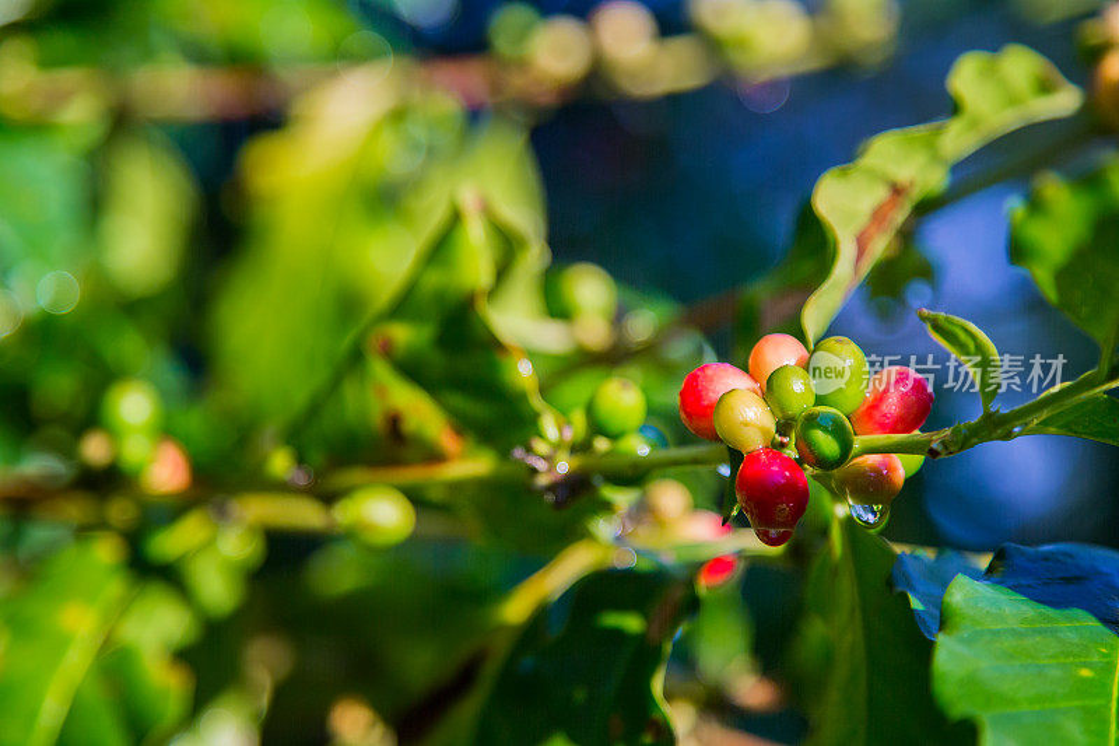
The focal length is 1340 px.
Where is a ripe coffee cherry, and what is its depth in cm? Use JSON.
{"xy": [771, 494], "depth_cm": 19.3}
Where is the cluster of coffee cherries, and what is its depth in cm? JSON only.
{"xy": [806, 427], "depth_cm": 19.5}
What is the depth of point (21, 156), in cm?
36.1
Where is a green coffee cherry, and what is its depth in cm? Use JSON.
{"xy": [375, 515], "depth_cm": 25.0}
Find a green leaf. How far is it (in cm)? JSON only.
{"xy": [923, 163], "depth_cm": 23.6}
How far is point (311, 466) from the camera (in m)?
0.265
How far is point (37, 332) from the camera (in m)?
0.324
